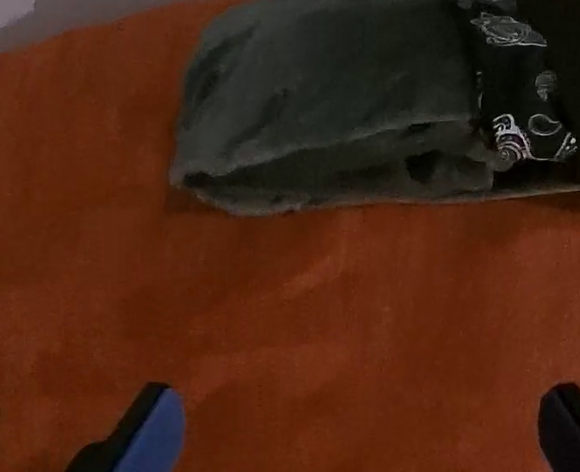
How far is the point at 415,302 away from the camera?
0.393 metres

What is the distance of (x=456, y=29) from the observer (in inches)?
16.88

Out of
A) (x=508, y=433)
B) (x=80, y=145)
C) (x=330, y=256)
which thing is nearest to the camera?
(x=508, y=433)

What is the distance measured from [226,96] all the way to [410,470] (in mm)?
343

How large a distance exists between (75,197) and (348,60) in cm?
35.2

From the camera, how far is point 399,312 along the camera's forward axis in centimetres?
39.1

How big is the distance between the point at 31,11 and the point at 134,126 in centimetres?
65.7

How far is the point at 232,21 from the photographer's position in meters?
0.529

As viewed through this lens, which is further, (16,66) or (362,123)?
(16,66)

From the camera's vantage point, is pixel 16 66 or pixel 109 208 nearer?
pixel 109 208

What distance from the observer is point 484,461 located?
307 mm

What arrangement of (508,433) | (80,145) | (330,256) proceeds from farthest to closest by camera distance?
(80,145) > (330,256) > (508,433)

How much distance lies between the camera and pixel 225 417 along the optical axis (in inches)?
14.70

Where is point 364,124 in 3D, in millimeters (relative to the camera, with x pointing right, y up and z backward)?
(58, 88, -406)

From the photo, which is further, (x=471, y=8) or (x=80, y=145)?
(x=80, y=145)

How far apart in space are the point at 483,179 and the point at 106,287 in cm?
35.8

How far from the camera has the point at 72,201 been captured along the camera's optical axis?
0.578m

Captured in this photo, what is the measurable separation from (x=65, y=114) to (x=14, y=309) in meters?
0.311

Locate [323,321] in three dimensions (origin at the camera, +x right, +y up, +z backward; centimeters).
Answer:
(2.5, -6.6, -40.3)

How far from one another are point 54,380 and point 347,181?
1.047 feet

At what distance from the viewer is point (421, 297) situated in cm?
39.3

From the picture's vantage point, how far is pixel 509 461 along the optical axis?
0.991ft

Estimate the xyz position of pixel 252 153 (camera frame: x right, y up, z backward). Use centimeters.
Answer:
(-3.1, 6.7, -42.7)
